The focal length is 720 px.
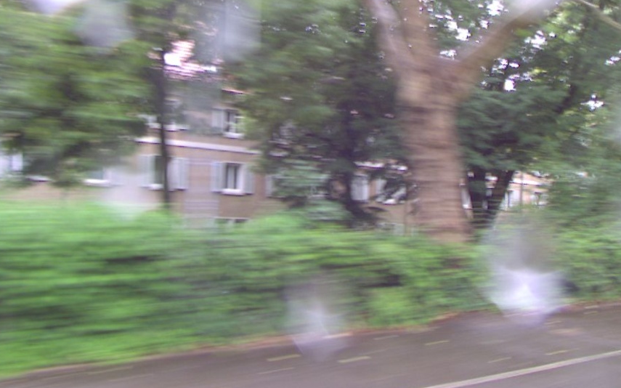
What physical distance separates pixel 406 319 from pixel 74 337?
426 cm

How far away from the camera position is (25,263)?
20.4 ft

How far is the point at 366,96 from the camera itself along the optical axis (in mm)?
26648

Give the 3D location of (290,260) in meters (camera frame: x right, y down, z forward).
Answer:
(-0.22, 0.70, 7.84)

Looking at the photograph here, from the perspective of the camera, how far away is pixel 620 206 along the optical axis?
15.6 metres

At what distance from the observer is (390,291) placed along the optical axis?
9.08 metres

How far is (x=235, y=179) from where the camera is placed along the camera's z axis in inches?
1582

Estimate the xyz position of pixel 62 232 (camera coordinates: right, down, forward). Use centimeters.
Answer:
(-223, 33, 649)

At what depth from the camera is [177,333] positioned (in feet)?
23.3

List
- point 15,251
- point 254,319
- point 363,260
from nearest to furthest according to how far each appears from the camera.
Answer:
1. point 15,251
2. point 254,319
3. point 363,260

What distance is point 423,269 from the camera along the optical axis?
9728 millimetres

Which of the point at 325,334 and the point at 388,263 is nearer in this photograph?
the point at 325,334

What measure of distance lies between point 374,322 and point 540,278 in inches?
148

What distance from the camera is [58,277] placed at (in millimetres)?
6406

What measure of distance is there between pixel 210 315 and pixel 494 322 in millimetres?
3907

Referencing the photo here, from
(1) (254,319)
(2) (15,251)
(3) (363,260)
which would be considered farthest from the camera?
(3) (363,260)

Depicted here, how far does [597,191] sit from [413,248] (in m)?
7.01

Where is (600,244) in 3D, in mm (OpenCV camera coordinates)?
(4721, 789, 11748)

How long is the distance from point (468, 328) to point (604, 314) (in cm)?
267

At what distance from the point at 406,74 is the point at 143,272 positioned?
572 centimetres

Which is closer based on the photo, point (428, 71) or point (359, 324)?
point (359, 324)

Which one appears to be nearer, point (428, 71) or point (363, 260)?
point (363, 260)

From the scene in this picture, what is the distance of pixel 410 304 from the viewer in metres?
9.00
